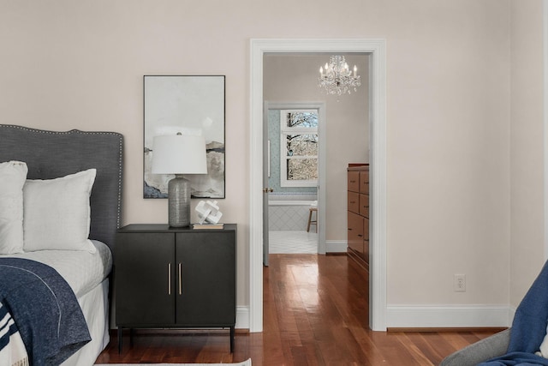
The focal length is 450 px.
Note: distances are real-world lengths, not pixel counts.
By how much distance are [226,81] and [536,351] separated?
96.9 inches

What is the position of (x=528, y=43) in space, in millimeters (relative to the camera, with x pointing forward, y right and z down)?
(3000, 1705, -934)

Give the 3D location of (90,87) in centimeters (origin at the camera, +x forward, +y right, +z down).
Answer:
(321, -131, -68)

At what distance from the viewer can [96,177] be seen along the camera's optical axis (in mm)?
3115

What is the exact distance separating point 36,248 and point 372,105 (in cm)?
241

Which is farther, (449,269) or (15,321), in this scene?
(449,269)

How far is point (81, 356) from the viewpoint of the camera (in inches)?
98.7

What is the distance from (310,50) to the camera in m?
3.24

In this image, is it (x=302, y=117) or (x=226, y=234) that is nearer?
(x=226, y=234)

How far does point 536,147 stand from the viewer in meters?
2.91

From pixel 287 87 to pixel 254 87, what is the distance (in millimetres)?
3361

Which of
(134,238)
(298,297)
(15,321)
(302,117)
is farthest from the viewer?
(302,117)

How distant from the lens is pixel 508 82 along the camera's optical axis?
326 centimetres

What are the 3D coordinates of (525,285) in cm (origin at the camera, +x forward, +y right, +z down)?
(307, 172, 70)

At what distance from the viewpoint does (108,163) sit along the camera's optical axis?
3.13m

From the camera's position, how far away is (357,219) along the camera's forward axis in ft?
19.0

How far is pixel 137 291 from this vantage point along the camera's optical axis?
2.84 meters

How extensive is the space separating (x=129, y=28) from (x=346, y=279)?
3286 millimetres

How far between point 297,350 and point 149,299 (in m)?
1.00

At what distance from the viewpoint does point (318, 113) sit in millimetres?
6523

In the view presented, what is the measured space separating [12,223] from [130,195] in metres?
0.83

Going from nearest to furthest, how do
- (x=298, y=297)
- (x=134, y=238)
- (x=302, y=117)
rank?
1. (x=134, y=238)
2. (x=298, y=297)
3. (x=302, y=117)
